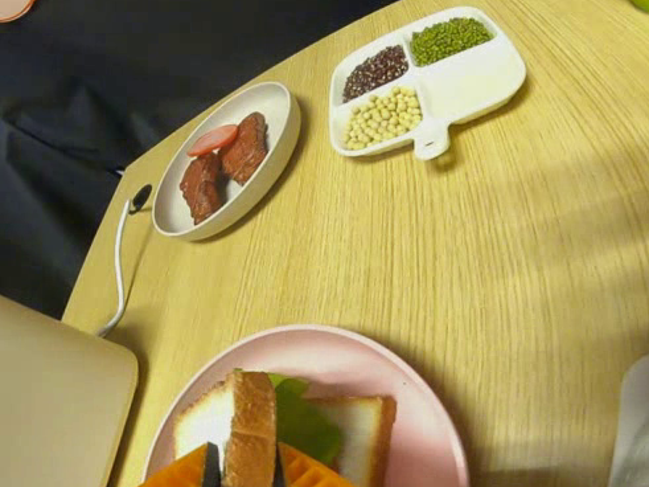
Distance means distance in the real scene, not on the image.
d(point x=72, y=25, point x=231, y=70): 33.1 centimetres
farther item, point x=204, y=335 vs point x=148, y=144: point x=148, y=144
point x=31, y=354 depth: 25.6 centimetres
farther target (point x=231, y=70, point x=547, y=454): point x=231, y=70
